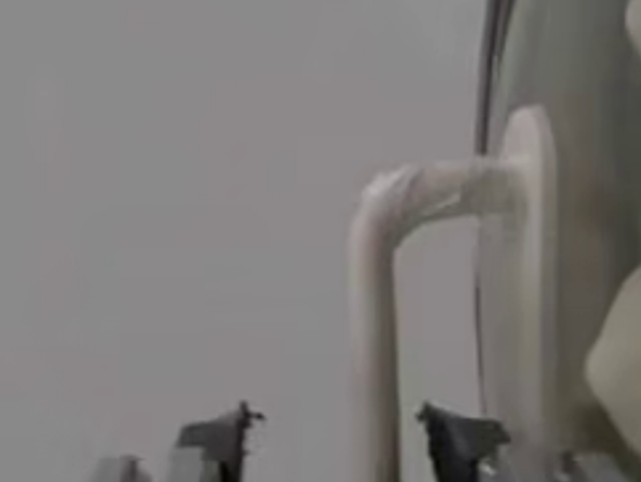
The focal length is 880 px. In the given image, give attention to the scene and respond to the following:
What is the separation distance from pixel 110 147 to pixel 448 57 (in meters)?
0.208

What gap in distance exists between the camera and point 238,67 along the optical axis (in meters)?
0.517

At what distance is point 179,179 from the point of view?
1.674 feet

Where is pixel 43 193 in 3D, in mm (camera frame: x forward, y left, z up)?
(497, 159, 27)

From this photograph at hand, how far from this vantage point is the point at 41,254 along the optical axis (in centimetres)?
49.4

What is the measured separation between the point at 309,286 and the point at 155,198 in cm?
10.3

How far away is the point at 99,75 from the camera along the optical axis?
0.510m

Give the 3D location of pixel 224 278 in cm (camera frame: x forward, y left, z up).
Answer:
(50.7, 5.6, -2.1)

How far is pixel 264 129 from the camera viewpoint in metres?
0.517

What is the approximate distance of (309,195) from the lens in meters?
0.517

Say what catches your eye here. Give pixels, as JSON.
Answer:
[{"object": "cover", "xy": [570, 110]}]

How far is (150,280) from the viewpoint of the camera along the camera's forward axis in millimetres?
502

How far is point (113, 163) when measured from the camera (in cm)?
50.6

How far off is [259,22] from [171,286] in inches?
6.46

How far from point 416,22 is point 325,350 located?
20.2 centimetres
